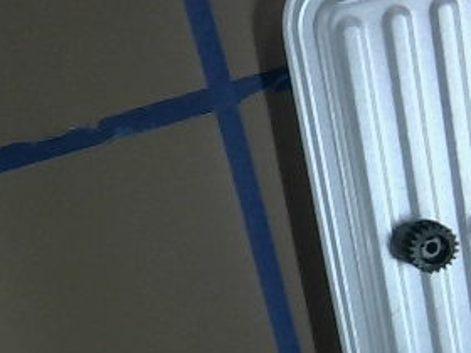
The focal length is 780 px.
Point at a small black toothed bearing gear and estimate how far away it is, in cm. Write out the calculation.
Pixel: (426, 244)
Opposite edges: (392, 246), (456, 246)
Size in pixels = 456 - 392 = 64 px
Actual size ≈ 2.6 cm
Distance from the camera = focal length * actual size / size in pixels = 780 * 2.6 / 64 = 31.7 cm
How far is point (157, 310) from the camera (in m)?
0.337
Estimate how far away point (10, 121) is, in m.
0.313
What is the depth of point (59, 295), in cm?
33.2
